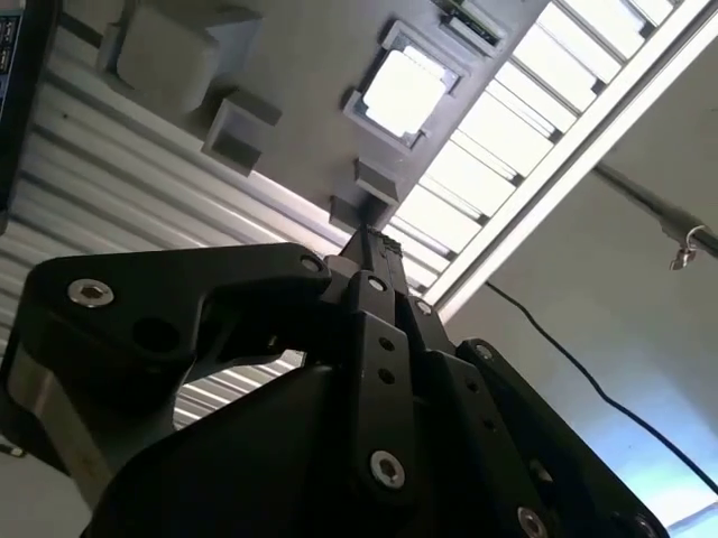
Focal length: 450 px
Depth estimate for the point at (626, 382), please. 1632 millimetres
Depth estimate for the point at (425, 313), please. 122 millimetres
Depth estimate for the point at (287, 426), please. 70 millimetres
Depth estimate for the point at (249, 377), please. 437 millimetres
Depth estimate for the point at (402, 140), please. 302 millimetres
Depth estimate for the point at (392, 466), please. 66 millimetres
